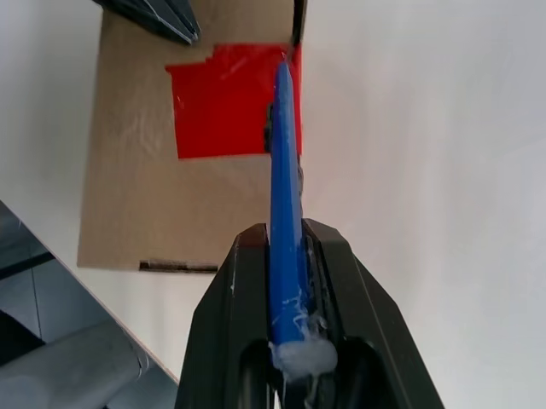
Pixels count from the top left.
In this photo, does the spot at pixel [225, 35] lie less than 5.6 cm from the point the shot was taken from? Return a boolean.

False

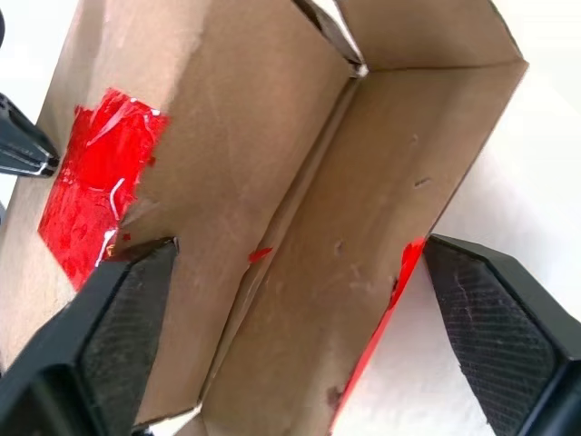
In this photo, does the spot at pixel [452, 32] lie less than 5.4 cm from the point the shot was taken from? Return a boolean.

False

